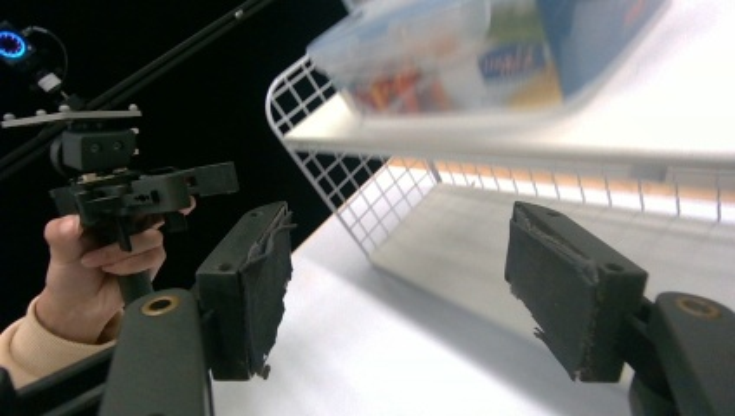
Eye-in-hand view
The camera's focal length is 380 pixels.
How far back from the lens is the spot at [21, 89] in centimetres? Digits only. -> 88.7
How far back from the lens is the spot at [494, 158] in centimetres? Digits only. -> 18.3
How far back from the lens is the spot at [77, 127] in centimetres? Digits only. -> 31.0
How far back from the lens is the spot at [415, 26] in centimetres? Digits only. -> 17.8
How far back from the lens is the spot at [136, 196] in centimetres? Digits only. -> 24.8
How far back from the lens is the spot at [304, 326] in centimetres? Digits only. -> 47.1
